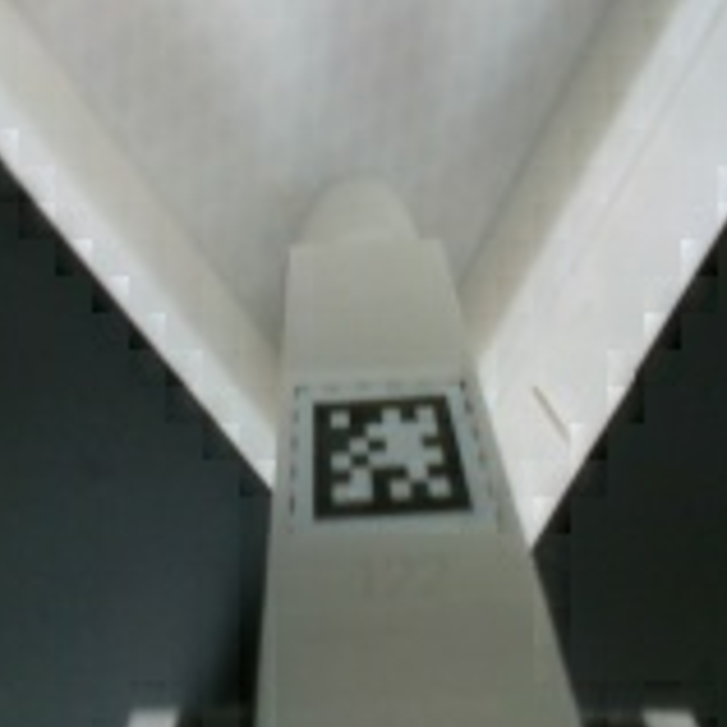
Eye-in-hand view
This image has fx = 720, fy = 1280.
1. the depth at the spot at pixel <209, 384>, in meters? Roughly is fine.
0.15 meters
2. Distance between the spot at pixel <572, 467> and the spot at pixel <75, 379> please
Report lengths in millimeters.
120 millimeters
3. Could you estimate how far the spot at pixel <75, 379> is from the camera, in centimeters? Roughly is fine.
18 centimeters
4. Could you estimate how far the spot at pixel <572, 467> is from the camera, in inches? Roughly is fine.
6 inches
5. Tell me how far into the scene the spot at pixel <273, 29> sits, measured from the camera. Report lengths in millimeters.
164 millimeters
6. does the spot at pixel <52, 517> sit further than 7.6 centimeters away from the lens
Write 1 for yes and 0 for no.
1
